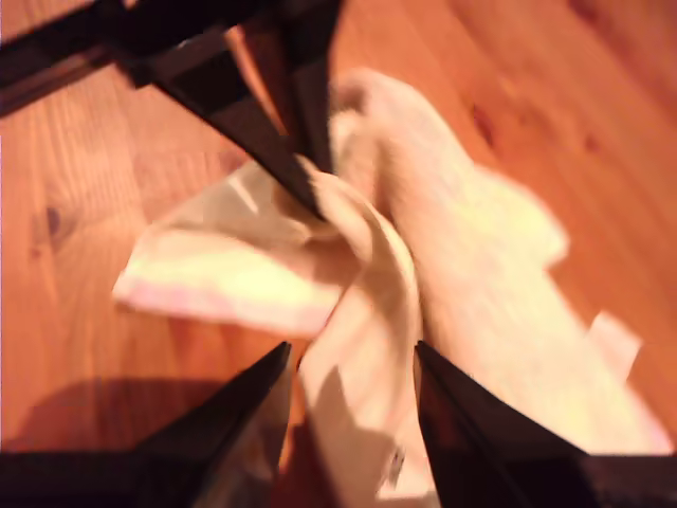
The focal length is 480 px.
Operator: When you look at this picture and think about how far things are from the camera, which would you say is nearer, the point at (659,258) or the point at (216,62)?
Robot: the point at (216,62)
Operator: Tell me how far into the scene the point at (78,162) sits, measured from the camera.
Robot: 270 mm
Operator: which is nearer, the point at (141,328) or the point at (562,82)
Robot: the point at (141,328)
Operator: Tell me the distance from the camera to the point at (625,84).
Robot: 433 mm
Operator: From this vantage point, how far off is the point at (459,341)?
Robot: 196 mm
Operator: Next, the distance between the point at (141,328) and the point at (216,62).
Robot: 139 mm
